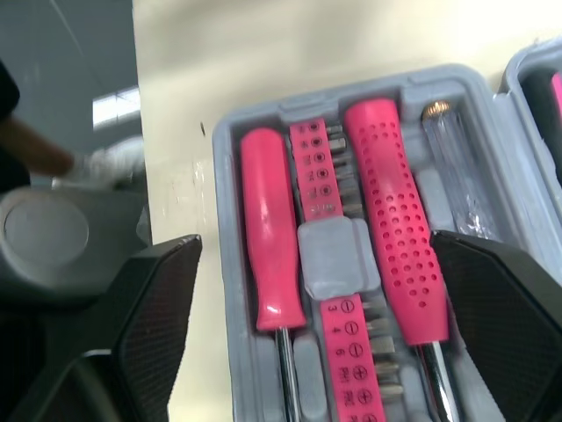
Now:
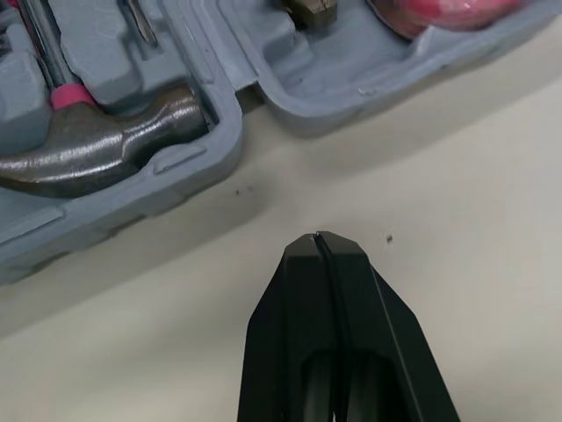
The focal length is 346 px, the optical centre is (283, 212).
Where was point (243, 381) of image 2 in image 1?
on the gripper
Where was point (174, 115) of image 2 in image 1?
out of view
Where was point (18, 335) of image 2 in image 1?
out of view
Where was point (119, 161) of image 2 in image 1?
out of view
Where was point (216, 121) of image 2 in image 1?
out of view
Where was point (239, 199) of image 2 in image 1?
out of view
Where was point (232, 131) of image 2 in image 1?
out of view
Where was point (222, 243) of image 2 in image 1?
out of view
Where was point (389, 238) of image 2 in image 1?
out of view
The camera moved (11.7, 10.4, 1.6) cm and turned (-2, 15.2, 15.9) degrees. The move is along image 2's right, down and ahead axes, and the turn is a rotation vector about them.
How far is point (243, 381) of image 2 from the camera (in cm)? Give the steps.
In image 1: it moves with the camera, so can't triangulate
Depth ~ 5.8 cm
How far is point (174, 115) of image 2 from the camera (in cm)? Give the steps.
In image 1: out of view, so can't triangulate
Depth ~ 11.0 cm
